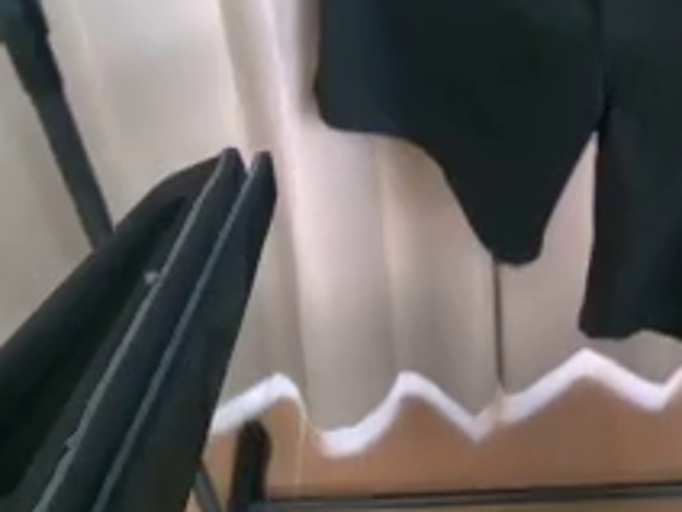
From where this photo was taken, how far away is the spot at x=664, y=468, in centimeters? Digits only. 130.7
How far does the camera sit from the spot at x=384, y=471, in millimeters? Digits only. 1370
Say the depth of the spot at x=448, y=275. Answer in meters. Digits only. 1.202
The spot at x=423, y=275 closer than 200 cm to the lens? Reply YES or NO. YES
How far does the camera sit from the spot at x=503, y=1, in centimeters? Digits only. 66.7
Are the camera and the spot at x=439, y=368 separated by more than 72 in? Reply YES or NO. NO
